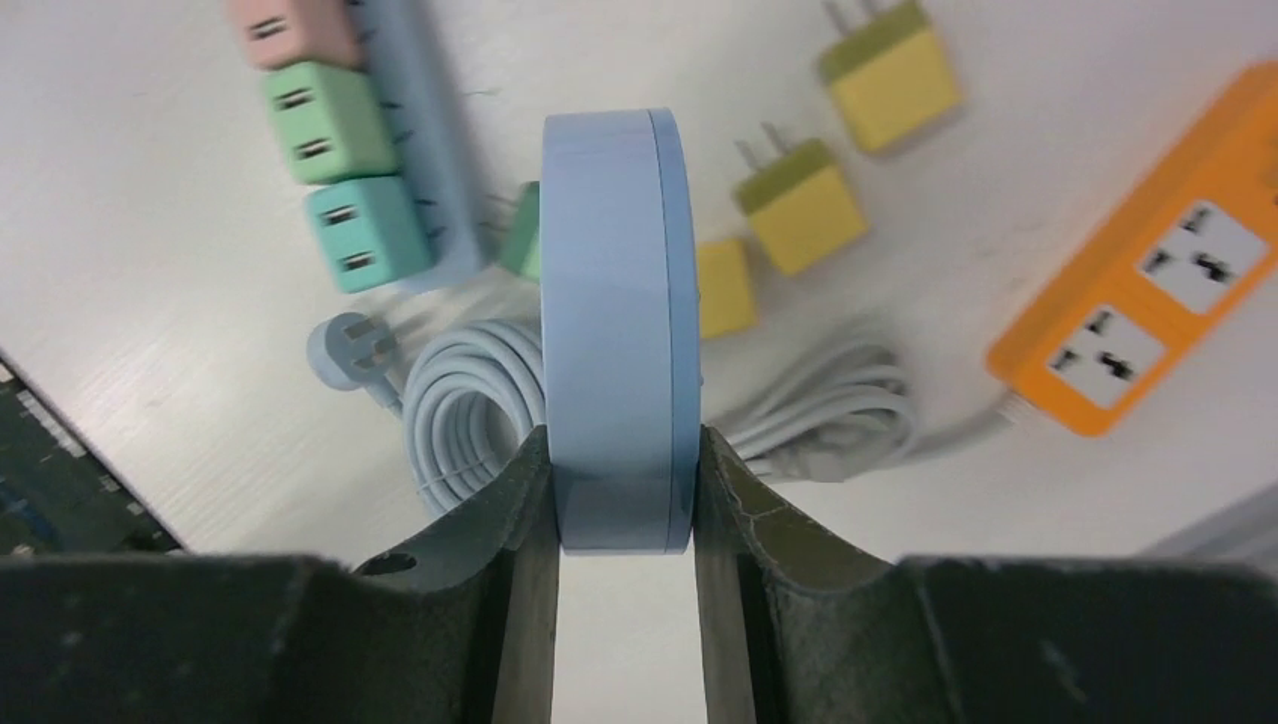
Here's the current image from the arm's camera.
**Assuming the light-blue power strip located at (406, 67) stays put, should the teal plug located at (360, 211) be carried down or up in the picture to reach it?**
Up.

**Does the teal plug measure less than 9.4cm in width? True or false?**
True.

